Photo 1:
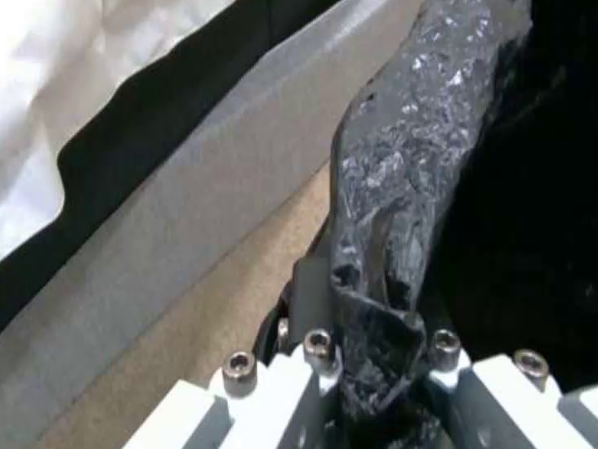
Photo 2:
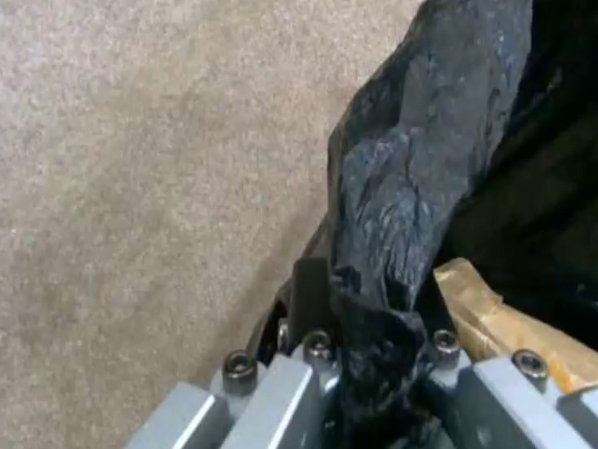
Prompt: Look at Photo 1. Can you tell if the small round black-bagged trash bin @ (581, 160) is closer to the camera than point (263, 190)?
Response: Yep

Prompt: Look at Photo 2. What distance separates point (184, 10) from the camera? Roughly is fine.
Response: Close to 40 cm.

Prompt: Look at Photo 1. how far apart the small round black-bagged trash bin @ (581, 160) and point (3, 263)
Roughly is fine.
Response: About 36 cm apart.

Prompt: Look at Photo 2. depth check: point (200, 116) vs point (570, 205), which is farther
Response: Point (200, 116) is more distant.

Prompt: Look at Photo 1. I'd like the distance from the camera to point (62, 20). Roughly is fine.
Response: 23 cm, roughly.

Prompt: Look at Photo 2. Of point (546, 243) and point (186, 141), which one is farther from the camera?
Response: Point (186, 141) is further away.

